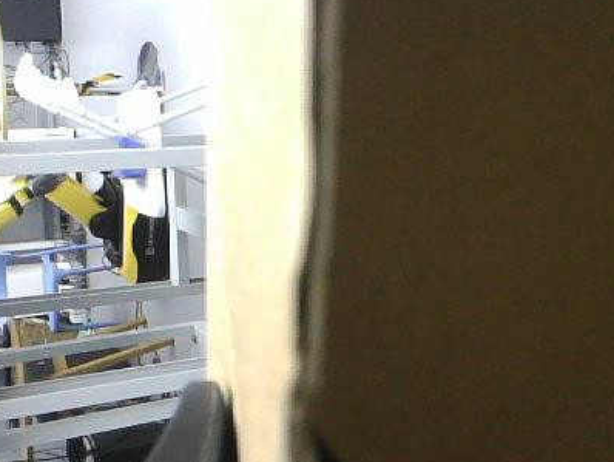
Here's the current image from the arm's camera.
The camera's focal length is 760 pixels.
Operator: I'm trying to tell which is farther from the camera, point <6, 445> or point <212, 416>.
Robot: Point <6, 445>.
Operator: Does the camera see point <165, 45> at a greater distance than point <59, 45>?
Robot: No.
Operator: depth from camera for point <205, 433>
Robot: 10 centimeters.
